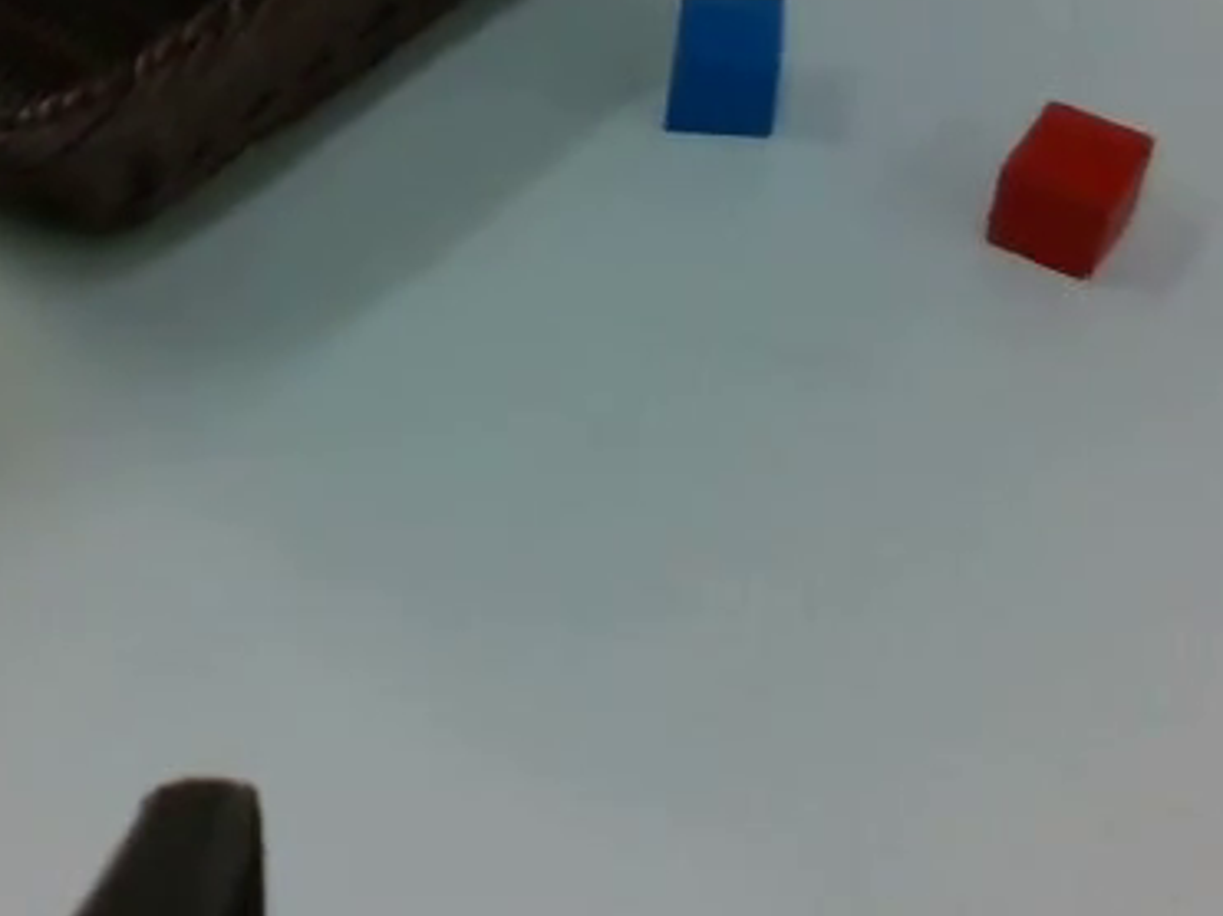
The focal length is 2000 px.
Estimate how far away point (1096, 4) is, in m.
0.592
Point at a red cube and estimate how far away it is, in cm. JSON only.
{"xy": [1069, 176], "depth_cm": 50.7}
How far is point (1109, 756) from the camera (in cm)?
43.0
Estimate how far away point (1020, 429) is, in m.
0.489
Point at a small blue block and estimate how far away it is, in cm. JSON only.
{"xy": [726, 70], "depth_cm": 54.8}
